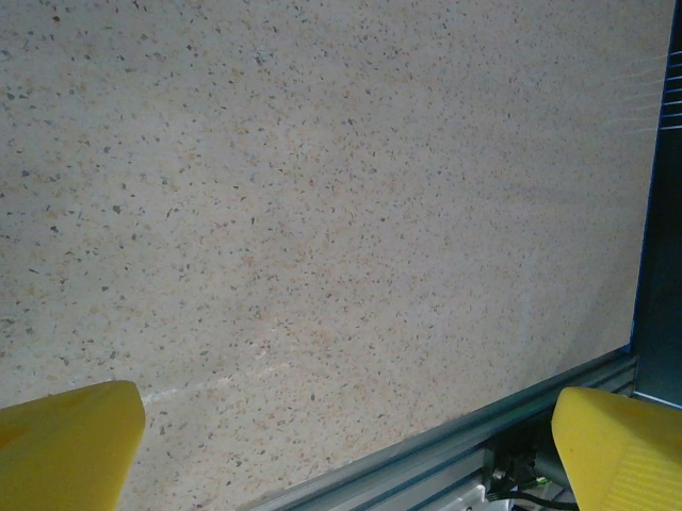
Input: Measure the point at (136, 179) to the metal rail at (448, 447), straight line. Use metres. A rough figure will do.
Output: 0.36
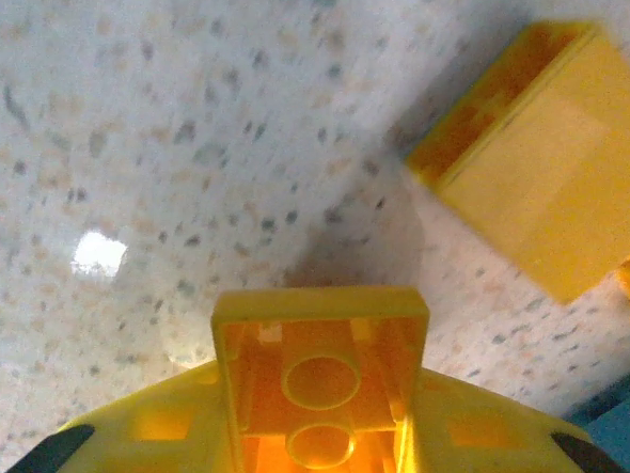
Input: Measure the yellow lego at (320, 374) to the point at (520, 381), straight line. Use metres. A rough figure will do.
Output: 0.06
